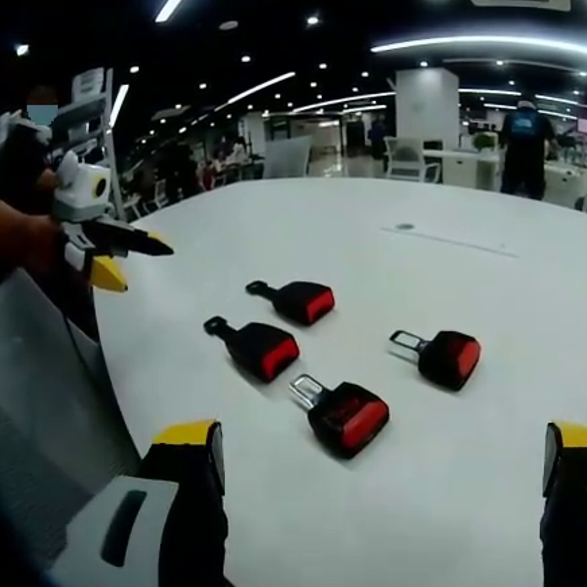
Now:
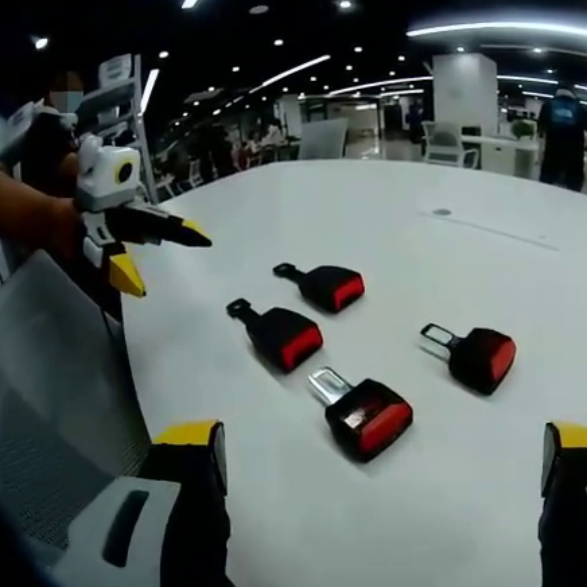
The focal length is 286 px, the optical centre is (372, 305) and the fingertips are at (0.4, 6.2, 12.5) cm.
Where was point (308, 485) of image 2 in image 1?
[296, 484]
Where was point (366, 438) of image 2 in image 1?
[348, 435]
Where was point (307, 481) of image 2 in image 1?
[295, 480]
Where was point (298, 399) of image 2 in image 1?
[279, 405]
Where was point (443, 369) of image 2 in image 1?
[413, 370]
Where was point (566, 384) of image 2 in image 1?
[532, 379]
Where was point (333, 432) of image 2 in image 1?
[315, 433]
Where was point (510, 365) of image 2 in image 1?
[476, 363]
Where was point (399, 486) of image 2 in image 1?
[382, 482]
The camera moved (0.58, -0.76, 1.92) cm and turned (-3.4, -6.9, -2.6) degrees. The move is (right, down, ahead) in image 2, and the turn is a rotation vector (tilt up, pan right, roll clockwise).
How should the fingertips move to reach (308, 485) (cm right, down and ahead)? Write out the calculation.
Same point in image 1: (296, 484)
Lens distortion: large, but it has little effect on this depth
With the camera's turn undone = (296, 484) rotated by (3.4, 6.9, 2.6) degrees = (327, 454)
Shift in y = 454 - 485 = -31 px
Pixels from centre = 454 - 305 = 149 px
Depth = (focal length * move down - pixels from centre * move ahead) / shift = (286 * (-0.76) - 149 * 1.92) / (-31) = (-217.36 - 286.08) / (-31) = -503.44 / (-31) = 16.2 cm
Right of the camera ≈ -4.3 cm
Down from the camera ≈ 12.1 cm
From the fingertips = (right, down, depth) - fingertips = (-4.3, 12.1, 16.2) - (0.4, 6.2, 12.5) = (-4.7, 5.9, 3.7) cm
Between the fingers? no
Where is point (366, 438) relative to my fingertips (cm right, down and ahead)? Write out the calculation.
Same point in image 1: (348, 435)
Lens distortion: small
With the camera's turn undone = (348, 435) rotated by (3.4, 6.9, 2.6) degrees = (377, 414)
Shift in y = 414 - 438 = -24 px
Pixels from centre = 414 - 305 = 109 px
Depth = (focal length * move down - pixels from centre * move ahead) / shift = (286 * (-0.76) - 109 * 1.92) / (-24) = (-217.36 - 209.28) / (-24) = -426.64 / (-24) = 17.8 cm
Right of the camera ≈ -0.4 cm
Down from the camera ≈ 9.0 cm
From the fingertips = (right, down, depth) - fingertips = (-0.4, 9.0, 17.8) - (0.4, 6.2, 12.5) = (-0.8, 2.8, 5.3) cm
Between the fingers? no
